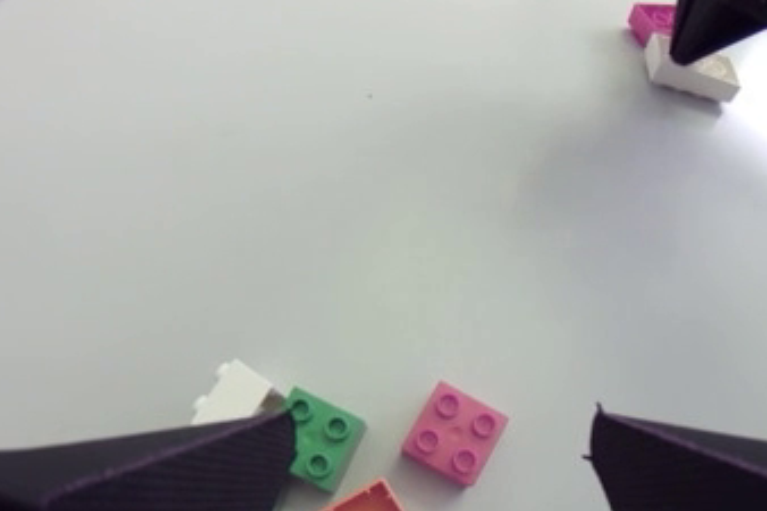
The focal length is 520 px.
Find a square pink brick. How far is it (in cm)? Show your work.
Position in the image: (459, 428)
Opposite edges: (435, 469), (474, 399)
Apparent size = sqrt((474 - 435)^2 + (469 - 399)^2) = 80 px
Physical size ≈ 3.1 cm
Distance from the camera = focal length * physical size / apparent size = 520 * 3.1 / 80 = 20.1 cm
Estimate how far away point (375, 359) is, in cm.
22.1
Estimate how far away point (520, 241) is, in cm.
24.8
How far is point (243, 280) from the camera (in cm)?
23.1
